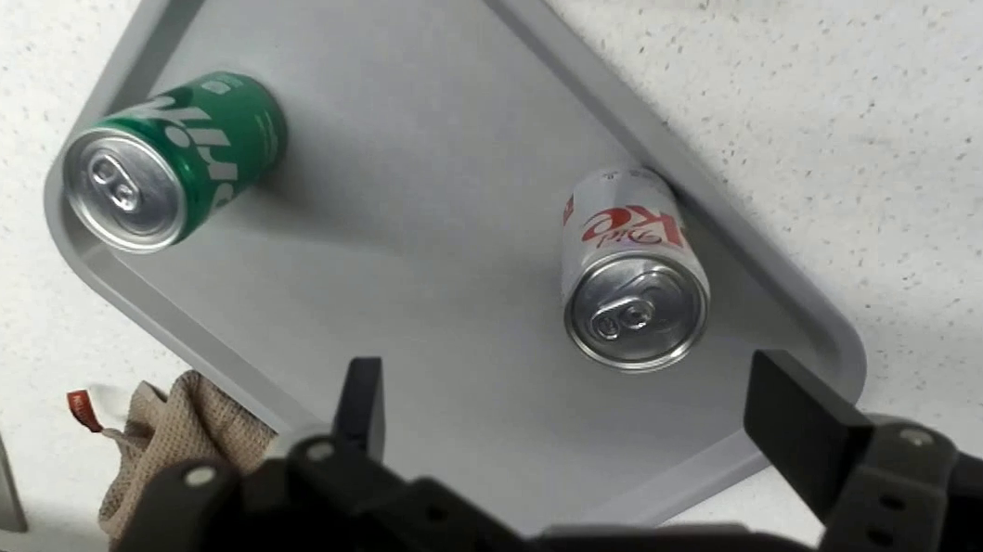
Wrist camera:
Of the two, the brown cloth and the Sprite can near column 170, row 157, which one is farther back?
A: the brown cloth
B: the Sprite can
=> A
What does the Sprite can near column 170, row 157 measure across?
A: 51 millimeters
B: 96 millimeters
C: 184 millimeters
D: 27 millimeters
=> A
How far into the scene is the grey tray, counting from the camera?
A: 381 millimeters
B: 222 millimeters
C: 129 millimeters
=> A
